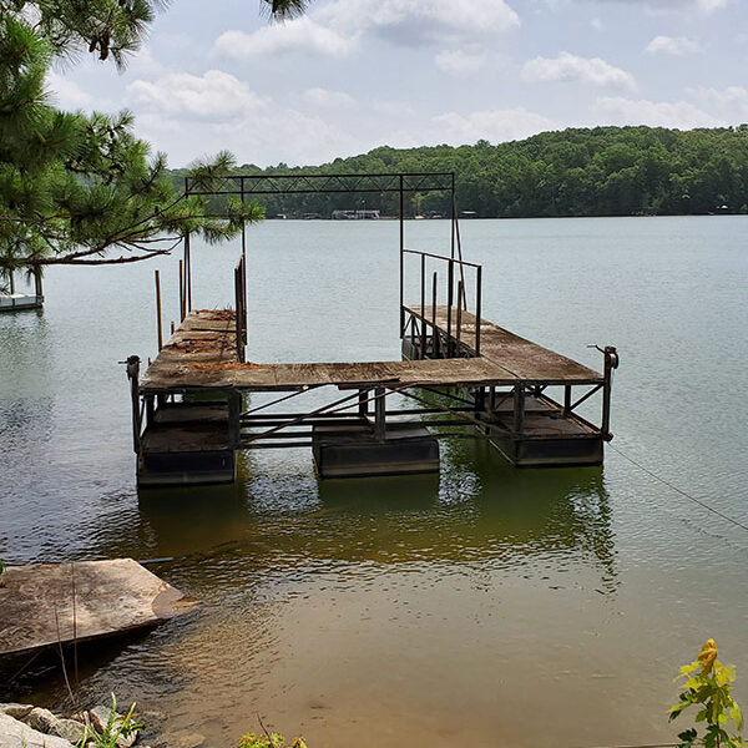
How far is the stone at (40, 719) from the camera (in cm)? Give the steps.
Edge pixels: (26, 714), (52, 732)
Physical size ≈ 21.9 cm
Size in pixels = √((52 − 26)² + (732 − 714)²) = 32 px
Focal length ≈ 970 px
Distance = focal length × physical size / size in pixels = 970 × 21.9 / 32 = 663.8 cm
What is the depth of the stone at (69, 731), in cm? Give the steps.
Edge pixels: (53, 724), (84, 737)
Physical size ≈ 22.7 cm
Size in pixels = √((84 − 53)² + (737 − 724)²) = 34 px
Distance = focal length × physical size / size in pixels = 970 × 22.7 / 34 = 647.6 cm
